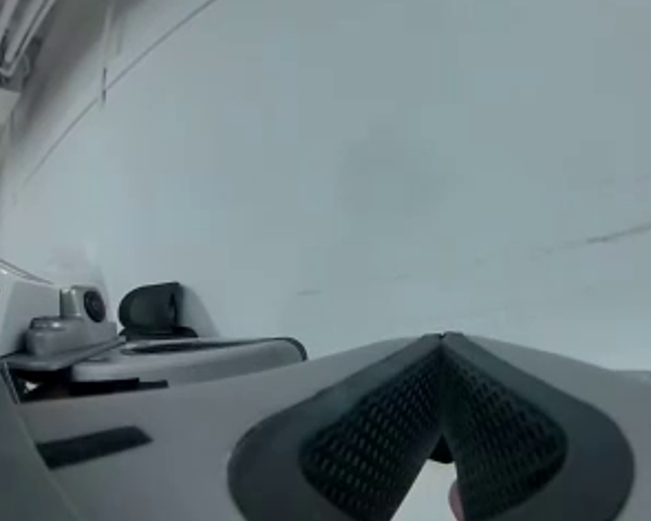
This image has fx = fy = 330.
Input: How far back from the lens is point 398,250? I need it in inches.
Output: 30.6 in
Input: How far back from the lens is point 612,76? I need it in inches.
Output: 17.2 in
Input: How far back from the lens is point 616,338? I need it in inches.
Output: 20.8 in
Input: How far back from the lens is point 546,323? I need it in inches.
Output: 24.0 in
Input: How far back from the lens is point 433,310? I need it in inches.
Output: 29.4 in
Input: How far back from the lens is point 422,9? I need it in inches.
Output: 25.7 in
